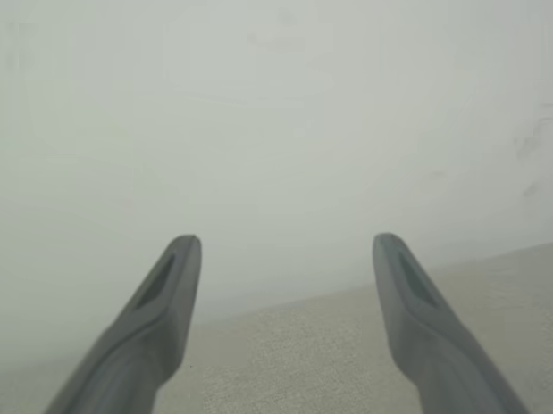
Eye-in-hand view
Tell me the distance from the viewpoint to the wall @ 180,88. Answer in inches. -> 19.9 inches
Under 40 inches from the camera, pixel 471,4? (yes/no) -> yes
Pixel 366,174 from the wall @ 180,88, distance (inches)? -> 10.9 inches
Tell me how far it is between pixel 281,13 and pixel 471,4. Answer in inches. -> 11.3 inches
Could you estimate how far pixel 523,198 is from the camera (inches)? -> 29.0 inches
